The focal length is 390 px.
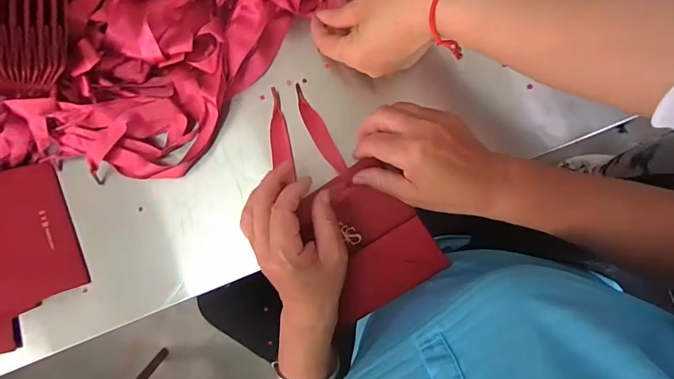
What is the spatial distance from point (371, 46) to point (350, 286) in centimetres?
22.5

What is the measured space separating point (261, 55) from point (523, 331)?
1.083 feet

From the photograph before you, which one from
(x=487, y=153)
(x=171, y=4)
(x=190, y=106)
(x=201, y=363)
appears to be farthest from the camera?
(x=201, y=363)

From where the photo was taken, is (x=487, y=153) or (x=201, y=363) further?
(x=201, y=363)

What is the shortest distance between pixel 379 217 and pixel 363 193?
2.9 cm

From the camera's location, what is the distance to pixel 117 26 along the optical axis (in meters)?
0.352

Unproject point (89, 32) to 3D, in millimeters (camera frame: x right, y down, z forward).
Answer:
(-227, -144, 357)

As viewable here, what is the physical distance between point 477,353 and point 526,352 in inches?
1.22

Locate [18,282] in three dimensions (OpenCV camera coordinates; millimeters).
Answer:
(-337, 99, 411)

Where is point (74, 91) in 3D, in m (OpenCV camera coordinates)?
(-0.261, -0.097, 0.386)

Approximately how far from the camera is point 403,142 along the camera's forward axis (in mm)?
311

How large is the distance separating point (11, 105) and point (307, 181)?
1.032ft

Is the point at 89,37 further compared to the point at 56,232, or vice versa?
the point at 56,232

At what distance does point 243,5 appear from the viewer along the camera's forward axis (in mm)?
360

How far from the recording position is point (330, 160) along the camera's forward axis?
377mm

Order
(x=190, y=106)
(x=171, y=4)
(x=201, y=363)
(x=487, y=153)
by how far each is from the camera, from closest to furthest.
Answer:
(x=487, y=153)
(x=171, y=4)
(x=190, y=106)
(x=201, y=363)

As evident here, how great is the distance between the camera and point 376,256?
0.383m

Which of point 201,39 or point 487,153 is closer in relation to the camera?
point 487,153

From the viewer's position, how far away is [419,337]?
0.296 m

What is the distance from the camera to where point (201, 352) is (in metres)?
1.261

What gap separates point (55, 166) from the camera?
1.394ft

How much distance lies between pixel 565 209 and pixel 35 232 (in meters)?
0.513

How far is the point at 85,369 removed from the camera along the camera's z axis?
1.301 metres
